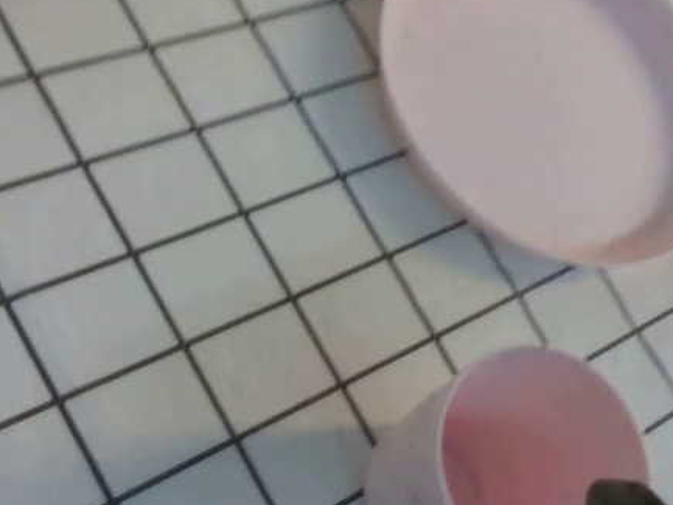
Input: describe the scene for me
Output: A pale pink cup and a pale pink plate sit on a white surface with a grid of dark lines. The cup is near the bottom and the plate is at the upper right. A small part of something dark shows at the bottom right corner.
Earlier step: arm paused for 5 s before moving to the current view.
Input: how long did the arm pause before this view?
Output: It paused for 5 s.
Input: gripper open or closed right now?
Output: Can't tell, too little of the gripper is in view to say whether it's open or closed.
Input: Compute the depth of the plate at pixel (552,90) in camera coordinates. Answer in m. Number only.
Output: 0.471
Input: Does the point at (100,224) fall at a range of less than 0.9 metres from the camera? (Y/N)
Output: Y
Input: What distance separates the cup at pixel (505,462) from the camera? Answer in m. Number only.
Output: 0.348
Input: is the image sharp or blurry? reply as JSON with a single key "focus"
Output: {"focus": "blurry"}
